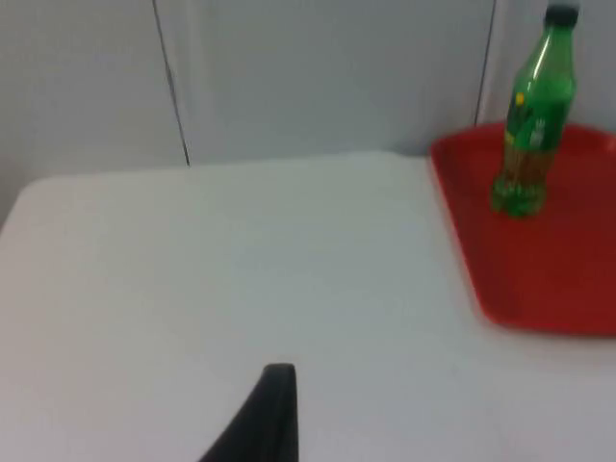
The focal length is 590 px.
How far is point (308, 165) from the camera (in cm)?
78.9
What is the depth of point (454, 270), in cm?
62.0
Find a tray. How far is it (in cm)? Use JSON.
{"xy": [549, 261], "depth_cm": 62.7}
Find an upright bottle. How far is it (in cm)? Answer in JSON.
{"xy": [531, 115], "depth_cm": 60.4}
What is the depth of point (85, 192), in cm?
75.3
